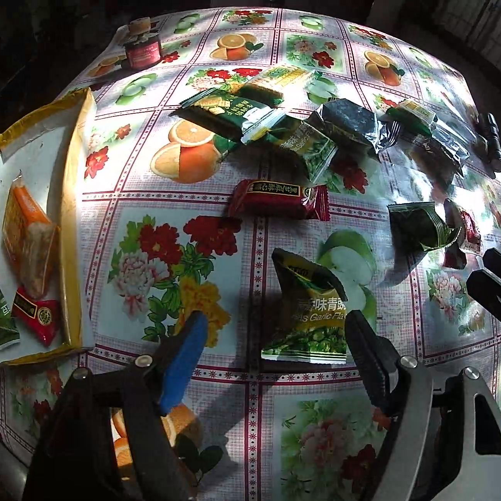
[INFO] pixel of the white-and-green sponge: No white-and-green sponge in view
[INFO] green pea snack bag pixel: column 306, row 315
